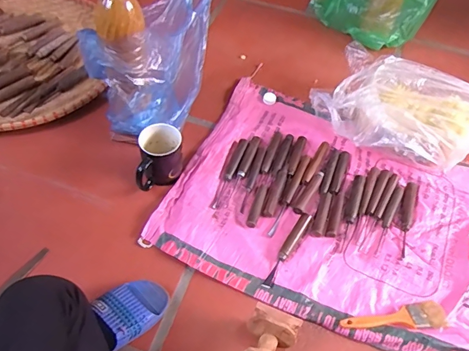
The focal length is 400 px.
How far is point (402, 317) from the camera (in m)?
0.67
